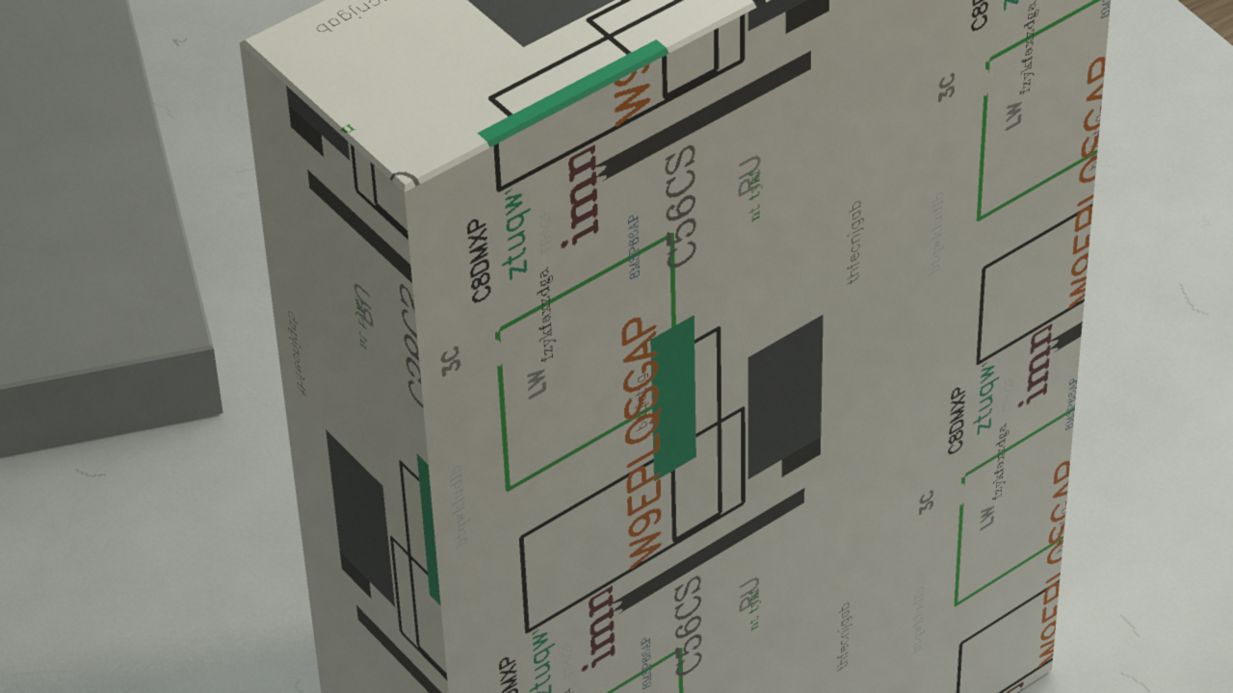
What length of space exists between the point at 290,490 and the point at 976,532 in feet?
0.650

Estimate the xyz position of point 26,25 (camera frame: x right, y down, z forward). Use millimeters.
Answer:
(-165, -90, 1053)

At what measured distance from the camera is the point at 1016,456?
2.759 feet

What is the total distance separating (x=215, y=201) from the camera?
103.7cm

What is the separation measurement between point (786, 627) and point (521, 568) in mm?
96

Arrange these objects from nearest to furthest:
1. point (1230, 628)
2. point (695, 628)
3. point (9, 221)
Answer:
1. point (695, 628)
2. point (1230, 628)
3. point (9, 221)

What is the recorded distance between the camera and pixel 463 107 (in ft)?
2.199

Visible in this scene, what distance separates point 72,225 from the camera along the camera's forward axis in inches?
39.13

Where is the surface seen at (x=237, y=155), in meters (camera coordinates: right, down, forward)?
(-0.106, -0.053, 1.050)

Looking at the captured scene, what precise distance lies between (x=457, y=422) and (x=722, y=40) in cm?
8.7

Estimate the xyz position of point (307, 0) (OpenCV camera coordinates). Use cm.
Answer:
(-9.0, -10.1, 109.7)

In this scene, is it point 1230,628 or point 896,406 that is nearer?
point 896,406

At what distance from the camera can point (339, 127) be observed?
2.190ft

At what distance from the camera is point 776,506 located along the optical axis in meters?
0.790

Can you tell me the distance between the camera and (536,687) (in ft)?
2.530

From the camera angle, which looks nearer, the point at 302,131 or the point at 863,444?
the point at 302,131

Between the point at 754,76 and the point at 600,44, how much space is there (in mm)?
35

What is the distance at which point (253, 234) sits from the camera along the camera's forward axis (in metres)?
1.027

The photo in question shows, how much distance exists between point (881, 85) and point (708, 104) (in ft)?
0.153

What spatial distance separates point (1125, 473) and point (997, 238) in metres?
0.187

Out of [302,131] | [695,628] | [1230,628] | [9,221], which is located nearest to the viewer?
[302,131]

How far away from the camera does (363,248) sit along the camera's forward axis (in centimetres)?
68.3
